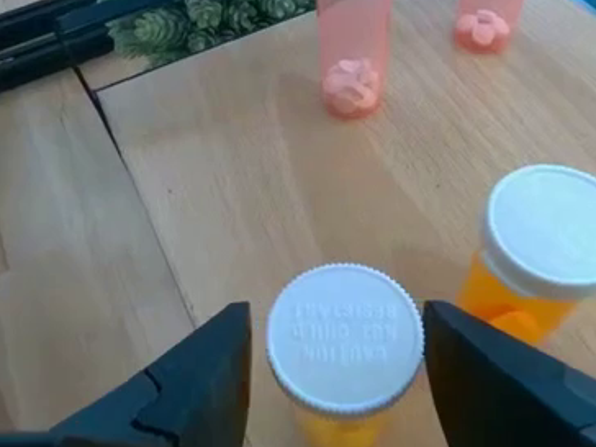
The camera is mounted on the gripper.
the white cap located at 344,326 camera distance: 9 centimeters
